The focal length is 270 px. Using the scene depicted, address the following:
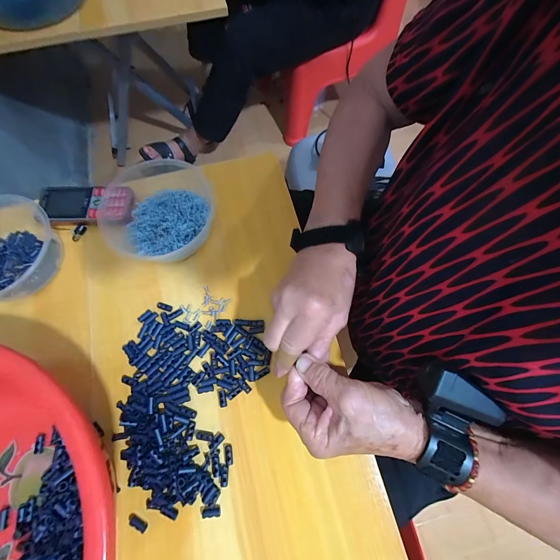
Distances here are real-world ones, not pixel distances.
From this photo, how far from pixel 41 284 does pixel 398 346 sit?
1.525ft

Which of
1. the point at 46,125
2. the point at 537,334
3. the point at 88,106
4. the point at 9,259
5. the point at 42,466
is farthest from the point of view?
the point at 88,106

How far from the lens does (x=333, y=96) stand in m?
1.187

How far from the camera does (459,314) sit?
0.782 feet

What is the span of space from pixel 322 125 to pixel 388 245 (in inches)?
39.48

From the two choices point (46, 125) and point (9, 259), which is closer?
point (9, 259)

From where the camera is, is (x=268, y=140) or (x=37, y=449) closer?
(x=37, y=449)

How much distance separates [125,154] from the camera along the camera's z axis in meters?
1.056

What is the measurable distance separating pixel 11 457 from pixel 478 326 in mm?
492

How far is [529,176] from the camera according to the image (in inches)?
6.63

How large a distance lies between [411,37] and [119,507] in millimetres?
548

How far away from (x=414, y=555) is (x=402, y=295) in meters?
0.568

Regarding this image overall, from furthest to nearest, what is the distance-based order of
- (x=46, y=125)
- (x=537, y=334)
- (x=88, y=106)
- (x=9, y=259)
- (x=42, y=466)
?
(x=88, y=106), (x=46, y=125), (x=9, y=259), (x=42, y=466), (x=537, y=334)

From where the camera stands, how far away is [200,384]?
322mm

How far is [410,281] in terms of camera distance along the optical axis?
0.268 metres

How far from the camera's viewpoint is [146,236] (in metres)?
0.377

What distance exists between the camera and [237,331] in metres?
0.341

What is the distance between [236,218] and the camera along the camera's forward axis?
0.400 m

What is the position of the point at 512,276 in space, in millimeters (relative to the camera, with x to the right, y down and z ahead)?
(168, -2, 197)

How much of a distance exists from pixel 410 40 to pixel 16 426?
0.571 meters

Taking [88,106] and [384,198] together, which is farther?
[88,106]

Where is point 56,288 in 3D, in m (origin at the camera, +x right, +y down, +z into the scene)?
(-0.301, 0.011, 0.367)

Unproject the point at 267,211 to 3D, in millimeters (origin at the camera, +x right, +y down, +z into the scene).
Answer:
(-18, -103, 410)
